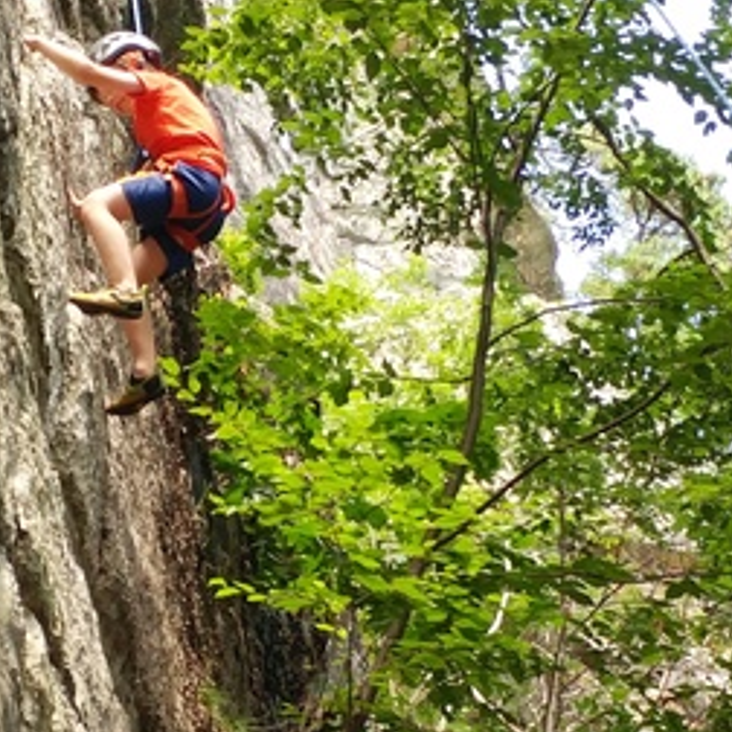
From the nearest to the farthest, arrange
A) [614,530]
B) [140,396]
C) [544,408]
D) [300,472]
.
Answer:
[140,396] → [300,472] → [544,408] → [614,530]

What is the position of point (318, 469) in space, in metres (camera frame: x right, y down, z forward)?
(-0.22, 0.48, 8.70)

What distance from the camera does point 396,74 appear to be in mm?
9919

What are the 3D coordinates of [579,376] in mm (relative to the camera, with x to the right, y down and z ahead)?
(1143, 58, 10273)

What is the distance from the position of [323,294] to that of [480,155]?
1084 mm

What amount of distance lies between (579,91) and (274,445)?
2.28 m

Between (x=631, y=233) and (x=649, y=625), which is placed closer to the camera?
(x=649, y=625)

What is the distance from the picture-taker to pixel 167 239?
727 centimetres

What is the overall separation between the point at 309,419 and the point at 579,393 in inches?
61.5

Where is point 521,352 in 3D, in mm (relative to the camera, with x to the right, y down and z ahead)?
(842, -68, 10391)

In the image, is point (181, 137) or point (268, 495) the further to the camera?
point (268, 495)

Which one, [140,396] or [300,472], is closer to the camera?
[140,396]

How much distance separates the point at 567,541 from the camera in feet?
38.8

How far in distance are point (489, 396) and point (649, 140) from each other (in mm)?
1752

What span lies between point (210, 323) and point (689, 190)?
9.79 ft

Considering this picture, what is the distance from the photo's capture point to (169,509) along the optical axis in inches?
368

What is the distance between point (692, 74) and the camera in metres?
9.49

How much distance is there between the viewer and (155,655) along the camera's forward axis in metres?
7.75

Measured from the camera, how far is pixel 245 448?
9.36 meters

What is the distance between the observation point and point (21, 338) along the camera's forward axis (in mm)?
6136

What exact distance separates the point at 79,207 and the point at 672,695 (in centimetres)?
577

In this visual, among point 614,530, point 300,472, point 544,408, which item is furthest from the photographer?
point 614,530

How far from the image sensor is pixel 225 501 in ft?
31.5
